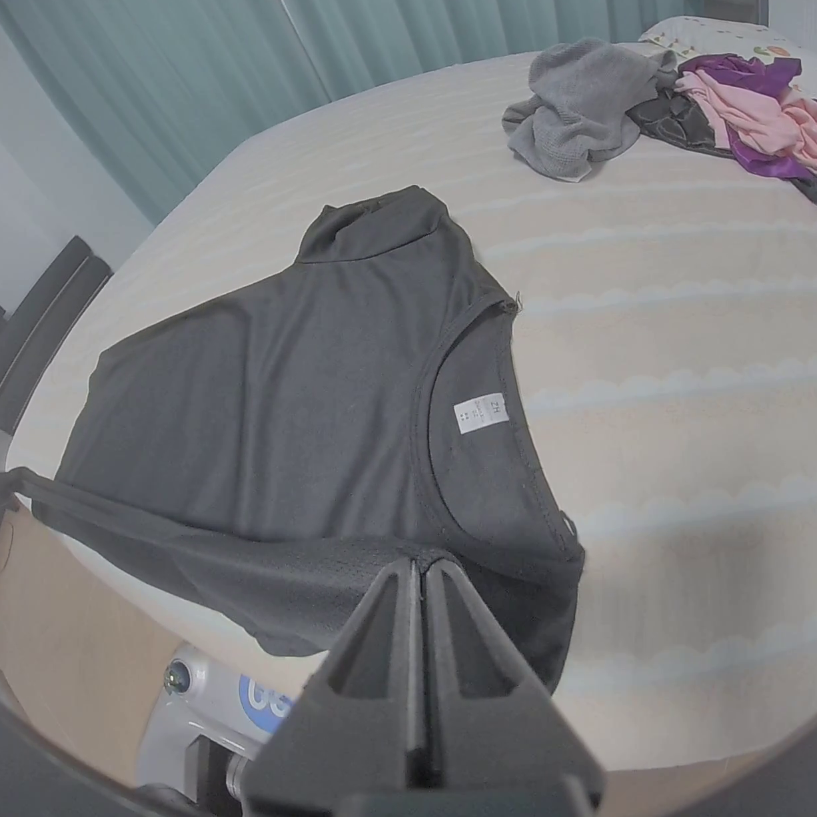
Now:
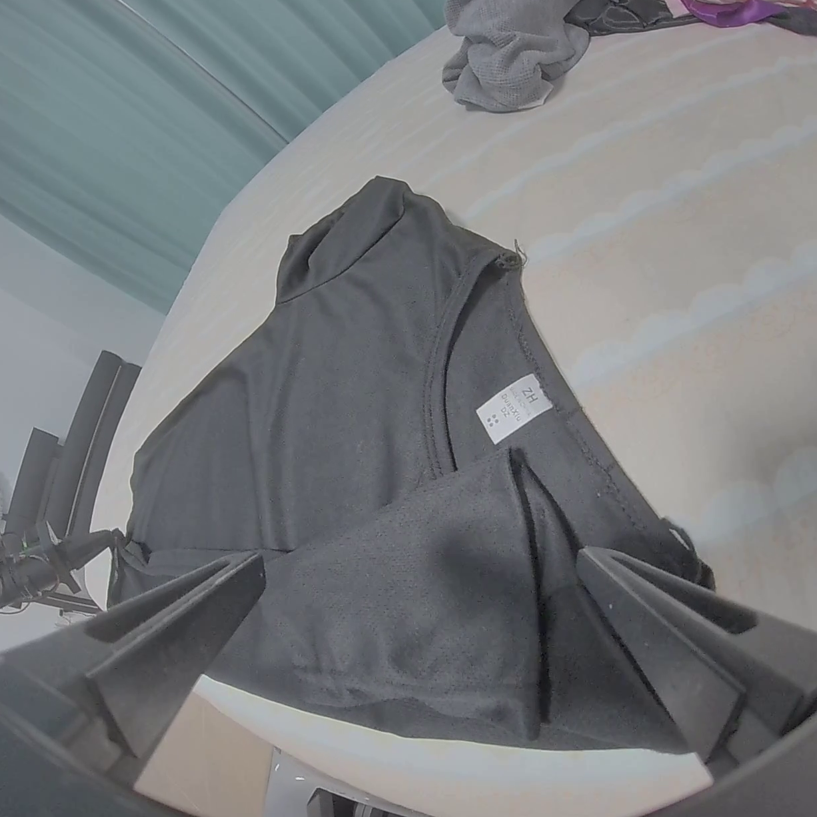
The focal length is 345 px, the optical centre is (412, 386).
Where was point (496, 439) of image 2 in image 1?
[463, 430]
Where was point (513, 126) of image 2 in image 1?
[547, 191]
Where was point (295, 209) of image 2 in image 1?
[330, 176]
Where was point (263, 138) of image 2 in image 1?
[310, 83]
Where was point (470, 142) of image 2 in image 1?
[508, 190]
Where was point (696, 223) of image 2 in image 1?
[649, 328]
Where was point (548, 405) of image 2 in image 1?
[505, 418]
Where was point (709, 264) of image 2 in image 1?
[646, 359]
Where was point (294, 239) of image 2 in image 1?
[327, 210]
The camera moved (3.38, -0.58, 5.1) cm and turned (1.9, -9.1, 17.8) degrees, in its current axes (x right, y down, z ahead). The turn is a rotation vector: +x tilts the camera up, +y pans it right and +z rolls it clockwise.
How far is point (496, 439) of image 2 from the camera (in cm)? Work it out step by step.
Same point in image 1: (463, 430)
Lens distortion: small
Without the rotation = (463, 430) rotated by (-1.9, 9.1, -17.8) degrees = (534, 416)
Parallax in x = 534 - 496 = 38 px
Pixels from centre = 534 - 412 = 122 px
Depth = (focal length * move right - pixels from centre * move ahead) / parallax = (345 * 3.38 - 122 * 5.1) / 38 = (1166.1 - 622.2) / 38 = 543.9 / 38 = 14.3 cm
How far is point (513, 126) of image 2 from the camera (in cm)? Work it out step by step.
Same point in image 1: (547, 191)
Lens distortion: too large to triangulate
Depth ~ 25.4 cm
